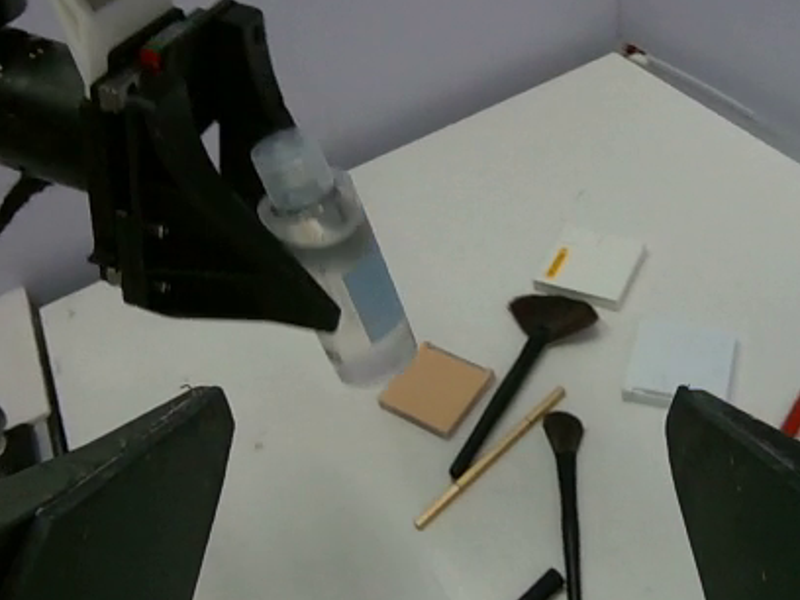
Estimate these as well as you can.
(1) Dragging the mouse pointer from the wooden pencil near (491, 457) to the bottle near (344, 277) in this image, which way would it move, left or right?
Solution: left
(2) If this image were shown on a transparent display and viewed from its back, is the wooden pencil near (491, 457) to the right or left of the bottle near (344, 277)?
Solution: left
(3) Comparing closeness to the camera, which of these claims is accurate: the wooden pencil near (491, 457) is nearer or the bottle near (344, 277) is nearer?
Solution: the bottle is nearer
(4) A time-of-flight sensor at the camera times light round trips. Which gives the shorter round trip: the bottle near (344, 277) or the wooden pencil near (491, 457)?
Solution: the bottle
